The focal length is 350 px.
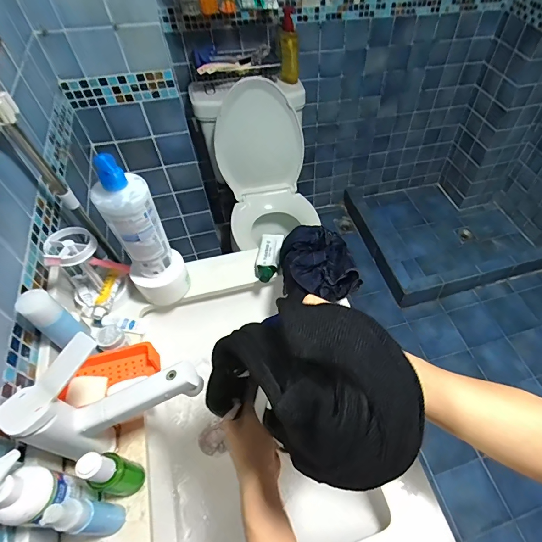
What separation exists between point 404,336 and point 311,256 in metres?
1.095

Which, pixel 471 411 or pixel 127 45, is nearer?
pixel 471 411

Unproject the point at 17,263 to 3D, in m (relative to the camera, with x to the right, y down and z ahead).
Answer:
(-0.356, -0.008, 0.562)

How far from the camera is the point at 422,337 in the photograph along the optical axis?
4.844ft

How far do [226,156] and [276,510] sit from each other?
1.273 meters

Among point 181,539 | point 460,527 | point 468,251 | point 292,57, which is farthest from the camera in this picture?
point 468,251

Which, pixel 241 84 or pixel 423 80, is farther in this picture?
pixel 423 80

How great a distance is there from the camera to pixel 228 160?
56.07 inches

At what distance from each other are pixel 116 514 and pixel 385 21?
1.659 meters

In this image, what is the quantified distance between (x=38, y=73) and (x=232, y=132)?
2.071 feet

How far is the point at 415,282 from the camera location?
5.112 feet

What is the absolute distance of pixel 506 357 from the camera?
1373 mm

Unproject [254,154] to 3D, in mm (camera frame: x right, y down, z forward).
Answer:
(-50, -449, 1427)

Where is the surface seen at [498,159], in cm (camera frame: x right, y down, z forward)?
(117.7, -57.2, 170.6)

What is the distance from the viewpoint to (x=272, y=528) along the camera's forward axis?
0.330 metres

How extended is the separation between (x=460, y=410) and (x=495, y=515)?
1156mm

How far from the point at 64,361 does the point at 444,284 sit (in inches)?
59.48

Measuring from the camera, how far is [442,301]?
1.562m

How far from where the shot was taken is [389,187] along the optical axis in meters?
2.019

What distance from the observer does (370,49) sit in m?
1.420

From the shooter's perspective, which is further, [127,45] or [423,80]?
[423,80]

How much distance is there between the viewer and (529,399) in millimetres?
316

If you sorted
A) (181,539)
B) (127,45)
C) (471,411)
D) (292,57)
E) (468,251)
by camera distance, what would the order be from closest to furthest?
(471,411)
(181,539)
(127,45)
(292,57)
(468,251)
